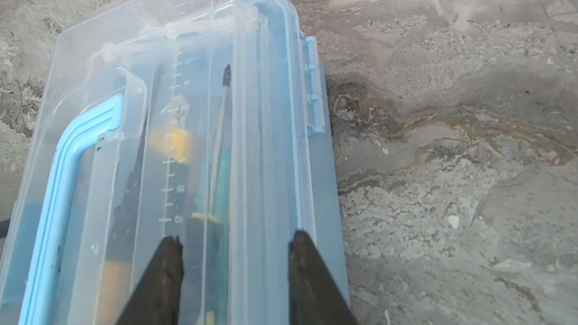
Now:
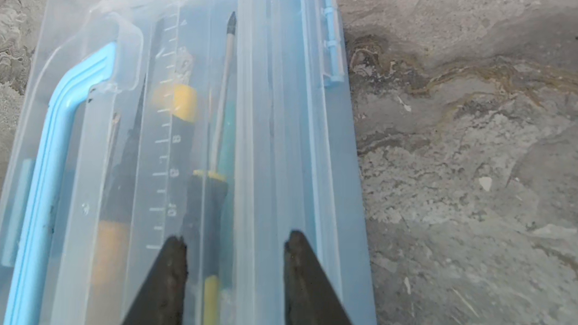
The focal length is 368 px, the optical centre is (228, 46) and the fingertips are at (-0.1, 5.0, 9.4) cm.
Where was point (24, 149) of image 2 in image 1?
[31, 192]
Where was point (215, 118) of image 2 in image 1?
[211, 160]
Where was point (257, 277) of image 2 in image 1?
[249, 312]
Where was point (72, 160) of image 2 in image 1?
[80, 203]
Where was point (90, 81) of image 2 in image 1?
[97, 130]
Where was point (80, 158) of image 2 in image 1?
[89, 202]
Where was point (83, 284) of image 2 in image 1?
[89, 321]
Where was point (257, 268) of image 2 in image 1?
[250, 304]
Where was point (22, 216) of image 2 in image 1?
[30, 256]
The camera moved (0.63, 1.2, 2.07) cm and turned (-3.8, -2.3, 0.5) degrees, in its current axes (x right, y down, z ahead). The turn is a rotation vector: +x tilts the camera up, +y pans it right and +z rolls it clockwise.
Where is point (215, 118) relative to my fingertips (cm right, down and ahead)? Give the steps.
In image 1: (211, 160)
Lens distortion: small, but non-square pixels can throw off triangulation
Depth by eye: about 13.1 cm
Right of the camera: about -0.4 cm
Down from the camera: about 2.4 cm
From the fingertips = (right, down, depth) - fingertips = (-0.4, 2.4, 13.1) - (-0.1, 5.0, 9.4) = (-0.3, -2.6, 3.7) cm
Between the fingers? no
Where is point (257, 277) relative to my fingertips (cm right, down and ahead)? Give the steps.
In image 1: (249, 312)
Lens distortion: small, but non-square pixels can throw off triangulation
Depth by eye: about 8.9 cm
Right of the camera: about 0.7 cm
Down from the camera: about 5.2 cm
From the fingertips = (right, down, depth) - fingertips = (0.7, 5.2, 8.9) - (-0.1, 5.0, 9.4) = (0.8, 0.2, -0.5) cm
Between the fingers? yes
